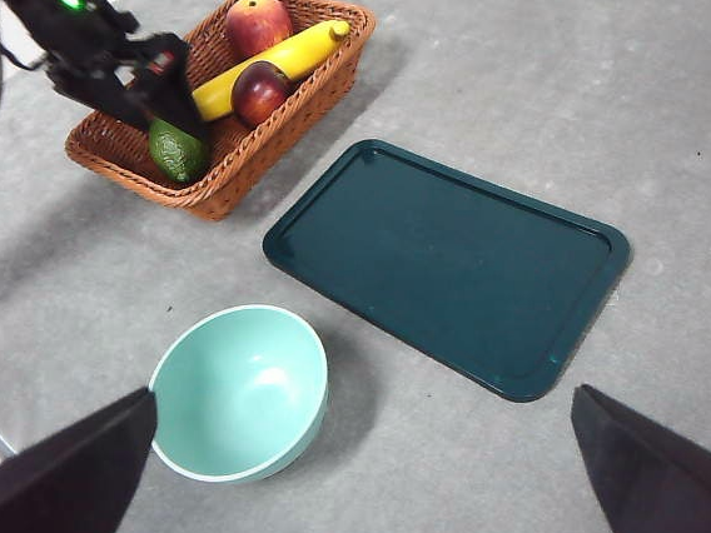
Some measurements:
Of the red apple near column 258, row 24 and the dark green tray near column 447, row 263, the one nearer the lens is the dark green tray.
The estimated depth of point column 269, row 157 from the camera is fifty-three centimetres.
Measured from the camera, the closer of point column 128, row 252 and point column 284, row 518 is point column 284, row 518.
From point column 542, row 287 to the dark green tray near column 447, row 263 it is seven centimetres.
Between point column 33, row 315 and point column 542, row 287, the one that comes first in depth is point column 542, row 287.
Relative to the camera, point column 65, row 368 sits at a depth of forty-six centimetres.
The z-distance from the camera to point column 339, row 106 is fifty-nine centimetres.
